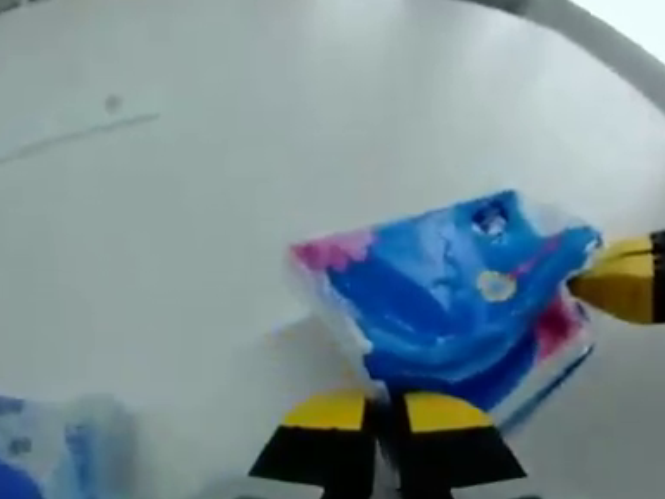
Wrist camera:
How far is the white table at (x=144, y=157) from where the picture was taken? -> Approx. 8.7in.
What's the camera depth reading for the point at (x=235, y=114)? -> Approx. 10.4in.
Compute the depth of the point at (x=123, y=128) in camera coordinates. -> Approx. 9.2in.
How far apart, point to point, are the point at (x=234, y=397) and the white table at (x=144, y=157)? -> Approx. 6.6in.
Find the real distance, not the image one, between the point at (x=225, y=44) and the point at (x=235, y=114). -> Approx. 6.1in.
Tell me which of the point at (x=424, y=399) and the point at (x=615, y=396) sits nearer to the lens. -> The point at (x=424, y=399).
Is the point at (x=491, y=40) less than 10in away from where the picture was taken? (yes/no) -> No.
